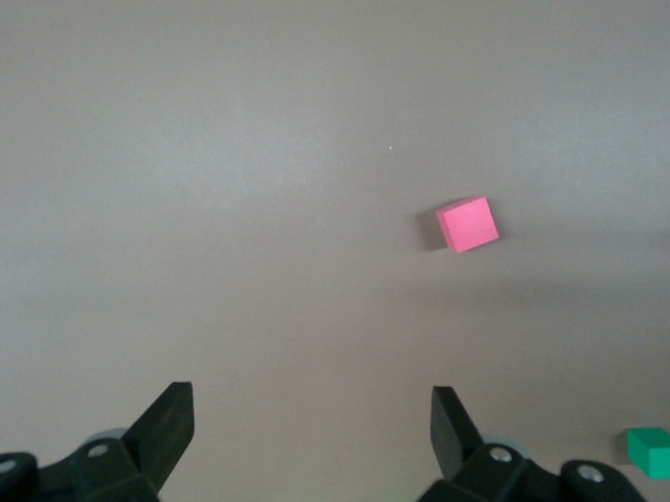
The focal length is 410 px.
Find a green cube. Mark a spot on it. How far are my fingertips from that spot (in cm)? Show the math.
Where the fingertips would meet: at (312, 408), depth ≈ 16.4 cm
Green cube: at (650, 441), depth ≈ 60.2 cm
Forward = object depth − fingertip depth = 60.2 − 16.4 = 43.8 cm
Right of the fingertips ≈ 47.7 cm
Down from the fingertips ≈ 21.7 cm
Straight-line distance = √(forward² + right² + down²) = √(43.8² + 47.7² + 21.7²) = 68.3 cm
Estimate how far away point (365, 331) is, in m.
0.640
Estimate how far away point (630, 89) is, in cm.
55.6
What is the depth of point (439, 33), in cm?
56.3
